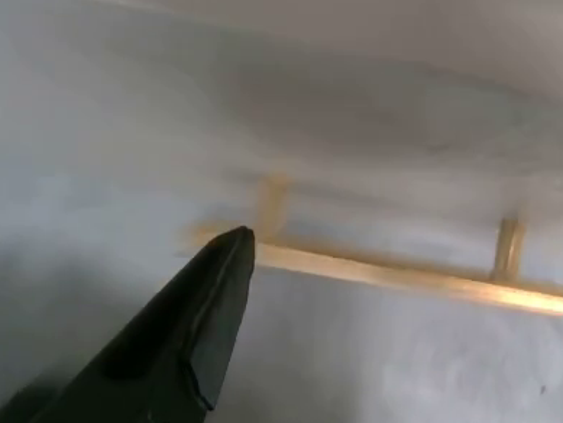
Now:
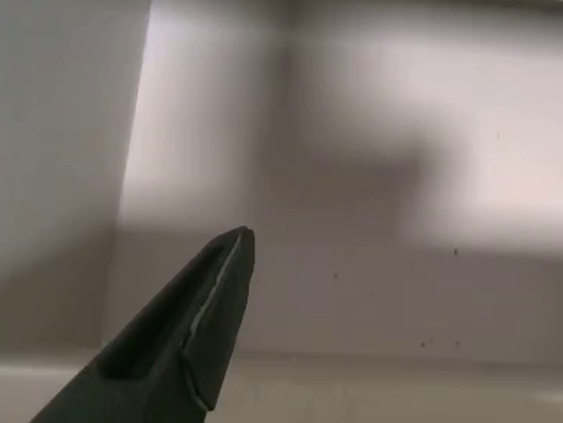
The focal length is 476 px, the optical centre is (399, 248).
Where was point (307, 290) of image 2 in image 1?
[288, 208]
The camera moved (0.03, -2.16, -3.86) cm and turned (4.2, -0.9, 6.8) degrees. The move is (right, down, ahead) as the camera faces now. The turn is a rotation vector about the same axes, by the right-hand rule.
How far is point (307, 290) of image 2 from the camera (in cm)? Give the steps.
In image 1: (288, 208)
Lens distortion: small
Without the rotation = (288, 208) rotated by (-4.2, 0.9, -6.8) degrees = (294, 256)
Parallax in y = 256 - 290 = -34 px
Pixels from centre = 256 - 248 = 8 px
Depth = (focal length · move down - pixels from centre · move ahead) / parallax = (476 · (-2.16) - 8 · (-3.86)) / (-34) = (-1028.16 - (-30.88)) / (-34) = -997.28 / (-34) = 29.3 cm
